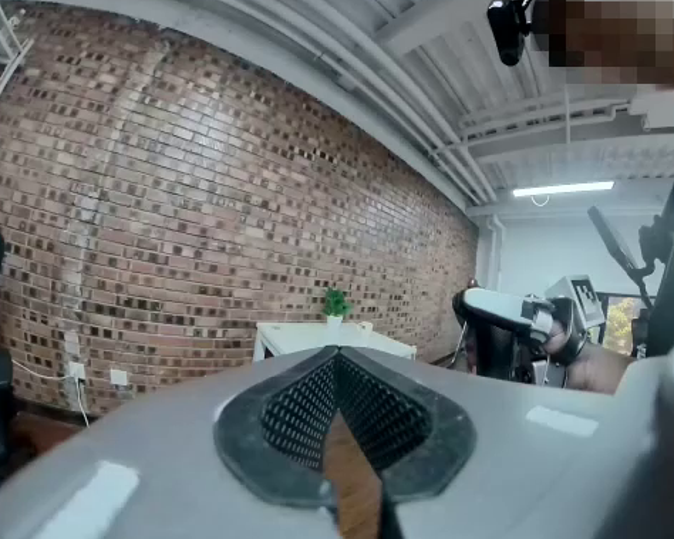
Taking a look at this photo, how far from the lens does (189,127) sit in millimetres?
863

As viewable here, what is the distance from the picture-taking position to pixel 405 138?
2.010m

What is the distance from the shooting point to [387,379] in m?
0.082

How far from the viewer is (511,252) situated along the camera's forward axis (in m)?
3.064

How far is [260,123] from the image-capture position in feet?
3.613

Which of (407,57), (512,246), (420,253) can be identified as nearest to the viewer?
(407,57)

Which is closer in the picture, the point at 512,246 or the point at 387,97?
the point at 387,97

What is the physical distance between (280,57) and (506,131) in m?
2.202

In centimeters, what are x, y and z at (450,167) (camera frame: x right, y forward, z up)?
(137.7, 224.1, 120.9)

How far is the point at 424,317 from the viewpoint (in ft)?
8.258

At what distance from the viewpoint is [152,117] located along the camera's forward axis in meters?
0.730

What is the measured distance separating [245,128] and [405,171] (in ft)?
5.380

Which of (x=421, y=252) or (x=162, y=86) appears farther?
(x=421, y=252)

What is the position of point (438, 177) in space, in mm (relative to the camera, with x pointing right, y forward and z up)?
(1341, 2497, 1186)

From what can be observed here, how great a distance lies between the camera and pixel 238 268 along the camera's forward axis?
1.153 m

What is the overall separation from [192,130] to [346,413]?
1.368 meters

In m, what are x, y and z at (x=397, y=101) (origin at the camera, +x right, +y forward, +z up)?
(0.486, 1.358, 1.306)

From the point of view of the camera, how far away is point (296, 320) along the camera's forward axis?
143.2 cm

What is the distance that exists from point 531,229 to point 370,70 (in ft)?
11.606

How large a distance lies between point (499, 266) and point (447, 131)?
8.666 feet

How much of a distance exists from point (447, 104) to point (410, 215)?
4.101 feet

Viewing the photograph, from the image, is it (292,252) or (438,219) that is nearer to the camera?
(292,252)

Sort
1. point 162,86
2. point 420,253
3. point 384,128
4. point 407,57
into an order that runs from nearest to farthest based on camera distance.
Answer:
point 162,86 < point 407,57 < point 384,128 < point 420,253
